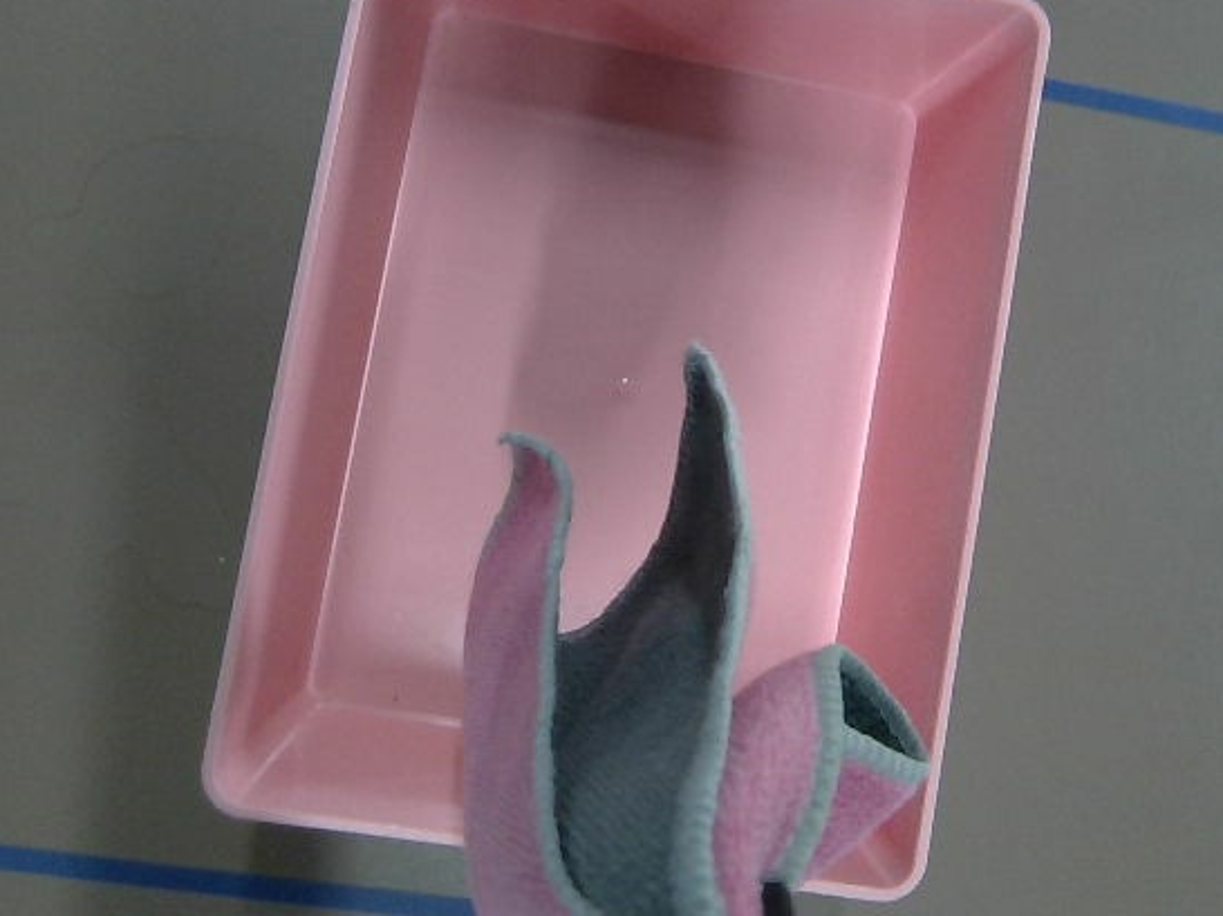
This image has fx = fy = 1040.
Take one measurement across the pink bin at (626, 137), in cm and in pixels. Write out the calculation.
Physical size ≈ 24.4 cm
Edges: (286, 331), (984, 465)
Size in the image = √((984 − 286)² + (465 − 331)²) = 711 px
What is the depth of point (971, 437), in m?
0.373
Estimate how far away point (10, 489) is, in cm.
43.1
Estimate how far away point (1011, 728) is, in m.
0.469
